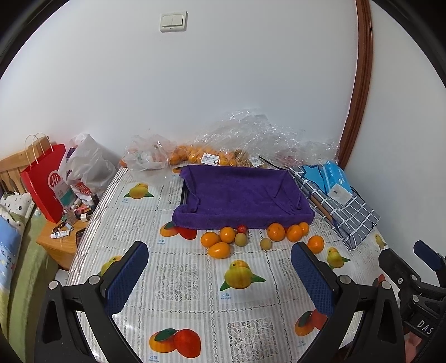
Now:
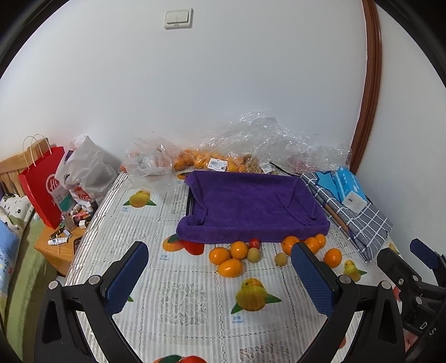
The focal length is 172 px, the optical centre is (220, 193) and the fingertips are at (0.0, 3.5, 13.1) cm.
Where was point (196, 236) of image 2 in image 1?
[189, 223]
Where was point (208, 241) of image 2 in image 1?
[200, 227]
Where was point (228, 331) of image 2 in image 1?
[217, 306]
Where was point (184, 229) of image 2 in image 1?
[178, 217]
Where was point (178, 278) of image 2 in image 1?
[173, 260]
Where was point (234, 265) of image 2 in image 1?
[223, 248]
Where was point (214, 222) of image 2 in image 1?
[206, 211]
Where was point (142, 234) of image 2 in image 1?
[141, 222]
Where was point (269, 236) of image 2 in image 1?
[254, 223]
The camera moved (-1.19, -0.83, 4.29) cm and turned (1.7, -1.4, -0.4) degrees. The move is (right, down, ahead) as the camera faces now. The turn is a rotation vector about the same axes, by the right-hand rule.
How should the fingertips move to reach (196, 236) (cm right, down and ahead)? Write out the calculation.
In image 1: (189, 223)
Lens distortion: small
Corrected for the turn = (189, 223) rotated by (-1.7, 1.4, 0.4) degrees = (193, 228)
Shift in y = 228 - 236 = -8 px, too small to triangulate
Depth ≈ 31.9 cm
Right of the camera ≈ -4.5 cm
Down from the camera ≈ 8.2 cm
From the fingertips = (right, down, depth) - fingertips = (-4.5, 8.2, 31.9) - (0.0, 3.5, 13.1) = (-4.5, 4.7, 18.8) cm
Between the fingers? no
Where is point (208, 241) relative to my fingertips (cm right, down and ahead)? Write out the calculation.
In image 1: (200, 227)
Lens distortion: small
Corrected for the turn = (200, 227) rotated by (-1.7, 1.4, 0.4) degrees = (204, 232)
Shift in y = 232 - 241 = -9 px, too small to triangulate
Depth ≈ 32.4 cm
Right of the camera = (x - centre x) * depth / focal length = (208 - 220) * 32.4 / 172 = -2.3 cm
Down from the camera = (y - centre y) * depth / focal length = (241 - 193) * 32.4 / 172 = 9.0 cm
From the fingertips = (right, down, depth) - fingertips = (-2.3, 9.0, 32.4) - (0.0, 3.5, 13.1) = (-2.3, 5.5, 19.3) cm
Between the fingers? no
